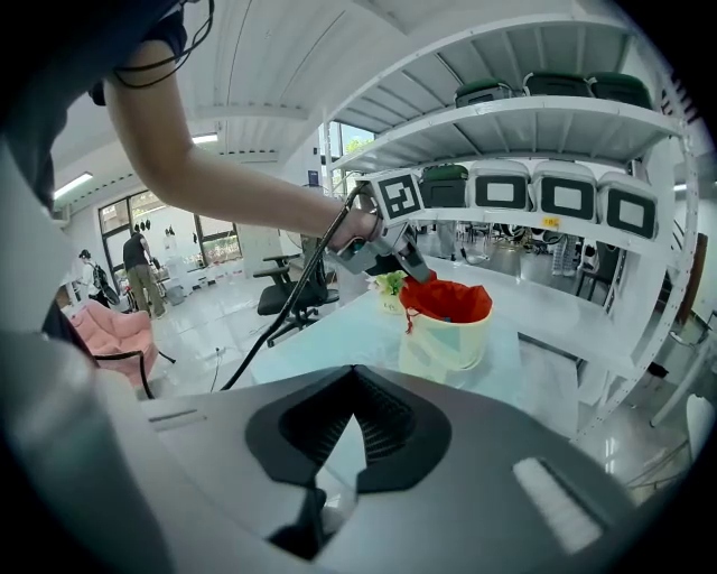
How far away from the viewer does the bag at (448, 301) sit, in mm? The camera is 388 millimetres from the bag at (448, 301).
The surface at (455, 256) or the surface at (389, 240): which one is farther away from the camera? That's the surface at (455, 256).
If you stretched a string from the surface at (478, 307) straight to the bag at (448, 301), how long would it be, in mm? About 89 millimetres, straight-line.
